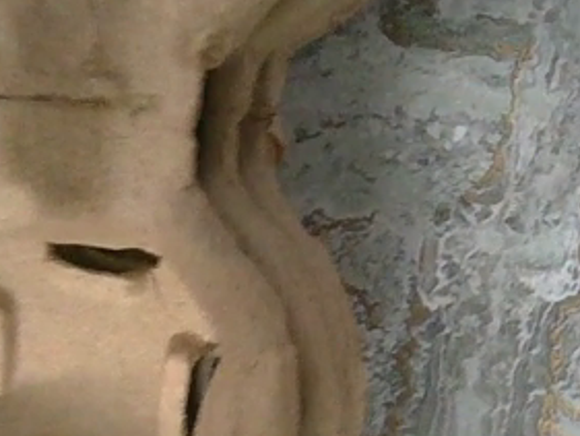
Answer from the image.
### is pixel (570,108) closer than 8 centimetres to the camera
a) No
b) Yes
a) No

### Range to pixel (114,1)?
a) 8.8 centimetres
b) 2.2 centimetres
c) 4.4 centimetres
a) 8.8 centimetres

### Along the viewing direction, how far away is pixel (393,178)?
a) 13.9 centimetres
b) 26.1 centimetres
a) 13.9 centimetres

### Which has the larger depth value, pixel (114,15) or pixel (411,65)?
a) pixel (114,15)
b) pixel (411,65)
b) pixel (411,65)

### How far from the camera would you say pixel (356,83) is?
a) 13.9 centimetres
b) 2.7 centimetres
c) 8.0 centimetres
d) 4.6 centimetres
a) 13.9 centimetres

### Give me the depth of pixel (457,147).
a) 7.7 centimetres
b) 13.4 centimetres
b) 13.4 centimetres

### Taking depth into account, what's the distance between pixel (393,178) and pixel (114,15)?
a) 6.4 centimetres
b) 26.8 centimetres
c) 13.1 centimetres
a) 6.4 centimetres

